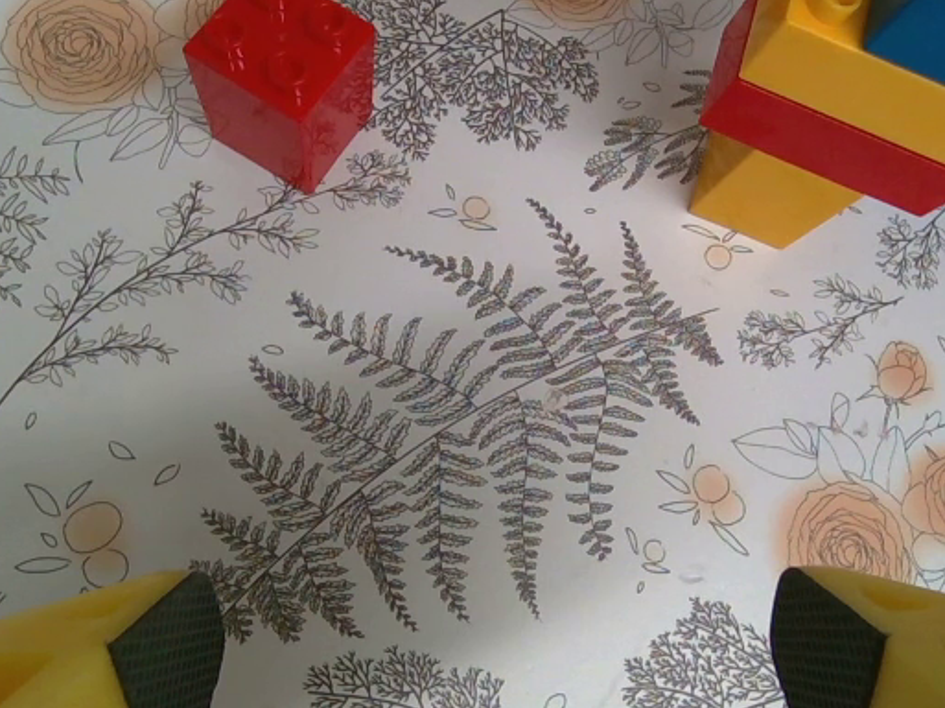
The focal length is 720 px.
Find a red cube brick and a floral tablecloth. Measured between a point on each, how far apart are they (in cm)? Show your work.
Red cube brick: at (282, 65), depth ≈ 16.2 cm
Floral tablecloth: at (443, 452), depth ≈ 18.5 cm
Gap across the image ≈ 9.7 cm
Depth gap = 18.5 - 16.2 = 2.3 cm
Distance = √(gap across the image² + depth gap²) = √(9.7² + 2.3²) = 10.0 cm
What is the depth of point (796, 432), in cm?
20.3
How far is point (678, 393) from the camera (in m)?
0.200
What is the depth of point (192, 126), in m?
0.195
